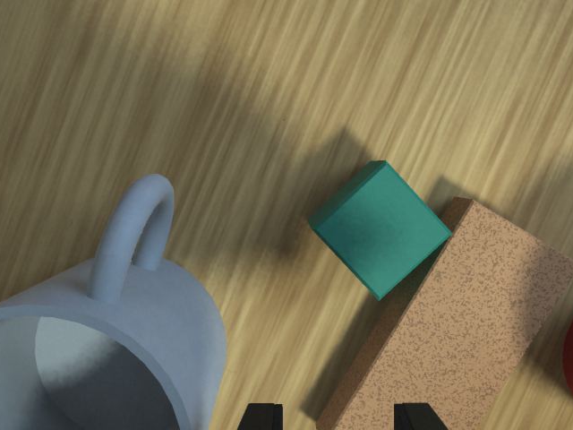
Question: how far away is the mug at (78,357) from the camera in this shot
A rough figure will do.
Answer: around 9 inches

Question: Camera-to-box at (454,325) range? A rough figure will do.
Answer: around 8 inches

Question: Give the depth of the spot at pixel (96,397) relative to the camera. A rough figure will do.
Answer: around 9 inches

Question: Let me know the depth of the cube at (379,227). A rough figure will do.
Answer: around 8 inches

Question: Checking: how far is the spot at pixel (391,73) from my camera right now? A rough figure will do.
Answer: around 9 inches

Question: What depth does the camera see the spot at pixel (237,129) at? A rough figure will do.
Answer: around 9 inches

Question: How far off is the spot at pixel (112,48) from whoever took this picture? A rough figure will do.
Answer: around 9 inches

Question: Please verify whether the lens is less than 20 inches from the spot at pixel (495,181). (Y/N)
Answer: Y

